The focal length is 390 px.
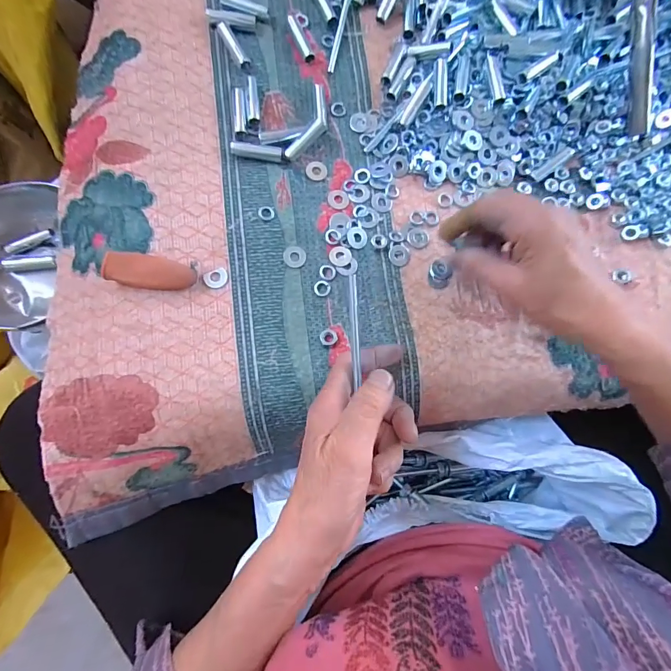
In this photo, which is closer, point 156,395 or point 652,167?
point 156,395

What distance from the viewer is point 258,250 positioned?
32.3 centimetres

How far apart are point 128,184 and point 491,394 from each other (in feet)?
1.13

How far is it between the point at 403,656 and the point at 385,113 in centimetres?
40.2

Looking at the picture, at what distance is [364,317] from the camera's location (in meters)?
0.32

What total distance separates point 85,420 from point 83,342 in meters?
0.06

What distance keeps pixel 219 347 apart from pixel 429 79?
0.978 ft

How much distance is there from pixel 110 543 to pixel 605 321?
0.44 m

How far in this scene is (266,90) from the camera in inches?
13.66

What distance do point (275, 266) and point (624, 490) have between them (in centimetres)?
36.5

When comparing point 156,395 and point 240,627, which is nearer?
point 240,627

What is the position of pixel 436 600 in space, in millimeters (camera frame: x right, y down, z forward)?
(68, 177, 259)

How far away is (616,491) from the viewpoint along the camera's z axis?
351mm

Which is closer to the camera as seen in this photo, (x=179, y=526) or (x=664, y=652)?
(x=664, y=652)

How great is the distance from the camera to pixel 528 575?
0.739 feet

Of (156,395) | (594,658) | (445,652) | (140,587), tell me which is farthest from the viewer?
(140,587)

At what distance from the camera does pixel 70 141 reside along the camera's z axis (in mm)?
358

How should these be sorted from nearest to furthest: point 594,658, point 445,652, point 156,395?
point 594,658
point 445,652
point 156,395

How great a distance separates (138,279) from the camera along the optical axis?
0.29 meters

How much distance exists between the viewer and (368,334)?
1.040 ft

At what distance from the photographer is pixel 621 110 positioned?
35.2 centimetres

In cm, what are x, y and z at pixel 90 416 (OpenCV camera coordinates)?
(-18.6, 6.2, 29.5)

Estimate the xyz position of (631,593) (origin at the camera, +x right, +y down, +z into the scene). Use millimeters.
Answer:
(168, 147, 221)
